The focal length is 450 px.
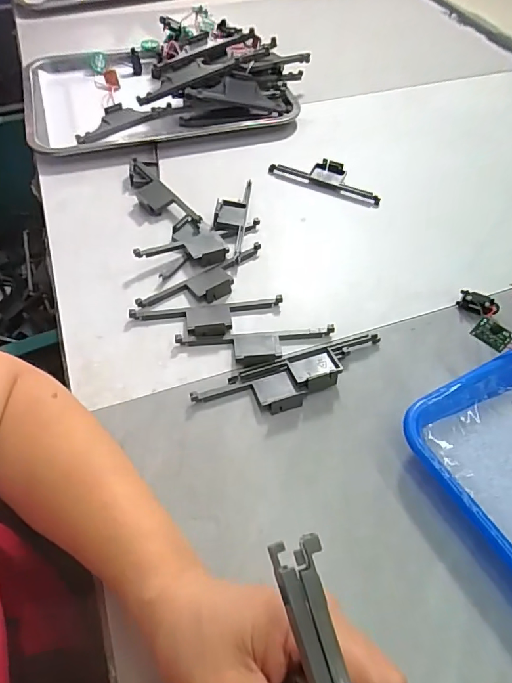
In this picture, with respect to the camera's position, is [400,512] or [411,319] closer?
[400,512]

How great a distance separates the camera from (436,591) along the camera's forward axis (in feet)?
0.934

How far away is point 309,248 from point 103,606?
1.201 feet

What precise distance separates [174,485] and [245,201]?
32.4cm

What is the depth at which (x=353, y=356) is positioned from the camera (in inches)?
15.43

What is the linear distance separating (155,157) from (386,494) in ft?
1.521

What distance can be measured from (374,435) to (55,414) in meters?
0.231

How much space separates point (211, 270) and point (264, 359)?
0.118 meters

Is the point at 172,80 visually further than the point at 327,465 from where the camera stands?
Yes

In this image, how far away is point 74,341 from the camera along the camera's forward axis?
0.391 metres

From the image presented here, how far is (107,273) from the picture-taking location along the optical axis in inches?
17.43

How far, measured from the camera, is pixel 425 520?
311 millimetres

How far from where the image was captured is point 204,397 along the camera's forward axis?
0.361 metres

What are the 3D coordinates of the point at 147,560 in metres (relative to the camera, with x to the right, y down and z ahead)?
(-0.056, 0.112, 0.229)

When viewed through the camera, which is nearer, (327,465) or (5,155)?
(327,465)

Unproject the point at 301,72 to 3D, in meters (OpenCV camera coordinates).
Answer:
(0.067, -0.395, 0.656)

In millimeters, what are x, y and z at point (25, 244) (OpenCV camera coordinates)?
(-413, -173, 798)

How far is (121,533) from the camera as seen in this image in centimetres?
24.0

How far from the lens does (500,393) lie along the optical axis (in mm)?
366

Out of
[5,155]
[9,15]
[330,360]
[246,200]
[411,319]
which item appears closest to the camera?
[330,360]

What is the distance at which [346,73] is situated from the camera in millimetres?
694

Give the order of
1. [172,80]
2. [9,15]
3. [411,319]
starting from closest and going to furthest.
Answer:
[411,319]
[172,80]
[9,15]

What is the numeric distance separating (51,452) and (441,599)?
25.9 cm
